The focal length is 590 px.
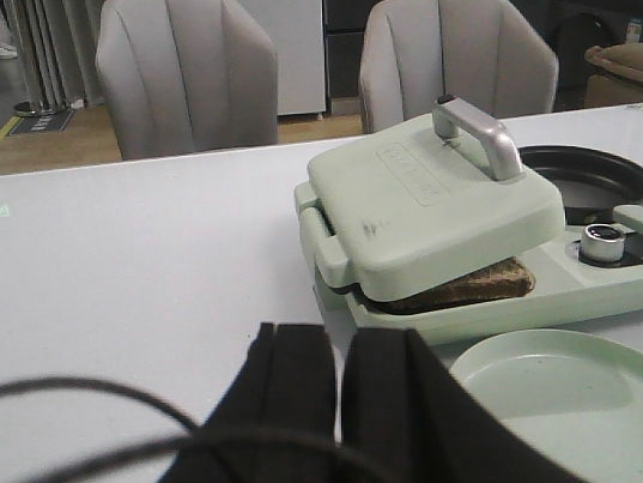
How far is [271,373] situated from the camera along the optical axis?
0.315 ft

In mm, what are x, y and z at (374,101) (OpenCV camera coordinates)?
(120, -320, 1329)

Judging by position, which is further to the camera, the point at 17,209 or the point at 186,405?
the point at 17,209

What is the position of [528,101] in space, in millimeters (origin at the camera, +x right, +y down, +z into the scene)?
(495, -335, 1383)

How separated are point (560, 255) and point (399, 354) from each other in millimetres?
437

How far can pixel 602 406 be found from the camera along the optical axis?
0.422 m

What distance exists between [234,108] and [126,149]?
331 millimetres

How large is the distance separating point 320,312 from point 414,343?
0.445 m

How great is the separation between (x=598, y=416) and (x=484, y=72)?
1.156 metres

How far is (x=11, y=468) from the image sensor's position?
1.355ft

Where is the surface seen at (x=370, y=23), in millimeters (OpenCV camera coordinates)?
(116, -512, 1371)

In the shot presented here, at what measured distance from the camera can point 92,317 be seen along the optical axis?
56.2 centimetres

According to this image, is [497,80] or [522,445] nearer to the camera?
[522,445]

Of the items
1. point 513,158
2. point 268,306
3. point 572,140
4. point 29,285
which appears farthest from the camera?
point 572,140

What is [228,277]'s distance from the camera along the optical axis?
610 millimetres

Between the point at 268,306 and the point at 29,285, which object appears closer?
the point at 268,306

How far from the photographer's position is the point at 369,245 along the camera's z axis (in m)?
0.444

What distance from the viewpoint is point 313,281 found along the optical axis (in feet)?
1.950

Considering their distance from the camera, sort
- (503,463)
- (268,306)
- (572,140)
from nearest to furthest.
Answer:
(503,463), (268,306), (572,140)

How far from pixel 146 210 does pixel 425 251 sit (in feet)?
1.476

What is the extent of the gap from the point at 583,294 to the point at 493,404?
117 millimetres

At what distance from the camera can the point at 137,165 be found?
891 millimetres

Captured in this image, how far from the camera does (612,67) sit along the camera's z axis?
1.785 metres
